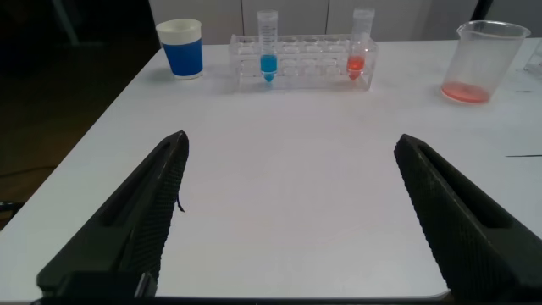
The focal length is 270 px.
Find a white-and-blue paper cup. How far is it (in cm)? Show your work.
Position in the image: (179, 30)
Edges: (178, 19), (180, 78)
Apparent size = sqrt((180 - 178)^2 + (78 - 19)^2) = 59 px
True size: about 10.7 cm
Distance from the camera = focal length * true size / apparent size = 270 * 10.7 / 59 = 49.0 cm
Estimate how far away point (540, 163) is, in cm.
32.5
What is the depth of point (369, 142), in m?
0.36
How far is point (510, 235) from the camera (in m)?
0.07
